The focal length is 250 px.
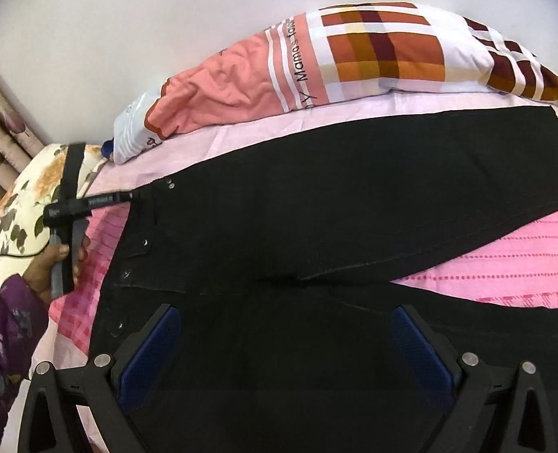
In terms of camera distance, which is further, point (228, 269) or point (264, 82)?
point (264, 82)

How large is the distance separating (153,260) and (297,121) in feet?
0.89

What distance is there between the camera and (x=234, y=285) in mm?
223

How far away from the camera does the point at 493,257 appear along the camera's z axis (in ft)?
0.52

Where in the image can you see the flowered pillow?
(11, 210)

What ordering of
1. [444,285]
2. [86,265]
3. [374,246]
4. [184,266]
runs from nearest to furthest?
[444,285], [374,246], [184,266], [86,265]

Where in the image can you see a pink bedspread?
(530, 251)

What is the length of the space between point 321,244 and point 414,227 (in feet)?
0.28

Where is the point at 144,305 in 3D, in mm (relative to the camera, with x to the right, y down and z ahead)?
(-154, 88, 246)

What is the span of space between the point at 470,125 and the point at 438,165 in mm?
105

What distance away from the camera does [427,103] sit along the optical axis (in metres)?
0.29

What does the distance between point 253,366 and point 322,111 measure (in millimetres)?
340

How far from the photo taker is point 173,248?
27.5cm

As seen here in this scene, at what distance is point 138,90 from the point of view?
0.50 m

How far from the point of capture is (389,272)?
7.37 inches

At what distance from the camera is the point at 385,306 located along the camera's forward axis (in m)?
0.17

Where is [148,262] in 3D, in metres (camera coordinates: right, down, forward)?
(-0.162, 0.043, 0.280)

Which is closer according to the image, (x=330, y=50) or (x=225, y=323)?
(x=225, y=323)

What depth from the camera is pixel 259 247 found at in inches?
9.32
